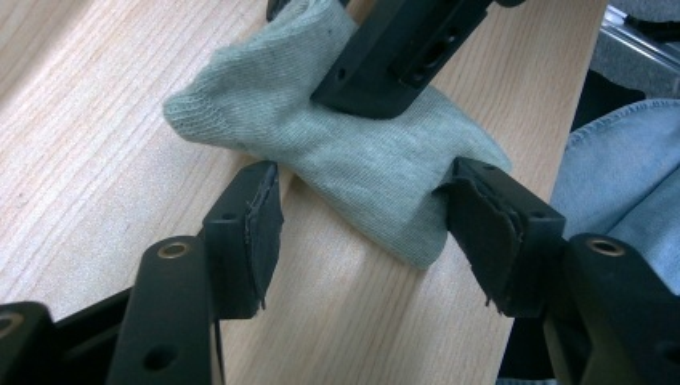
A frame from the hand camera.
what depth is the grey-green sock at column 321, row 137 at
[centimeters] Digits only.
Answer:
10.7
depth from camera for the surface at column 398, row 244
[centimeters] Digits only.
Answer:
11.0
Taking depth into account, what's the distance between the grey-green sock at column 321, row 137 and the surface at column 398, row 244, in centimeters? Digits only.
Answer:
4.2
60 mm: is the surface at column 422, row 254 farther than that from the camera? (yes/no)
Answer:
Yes.
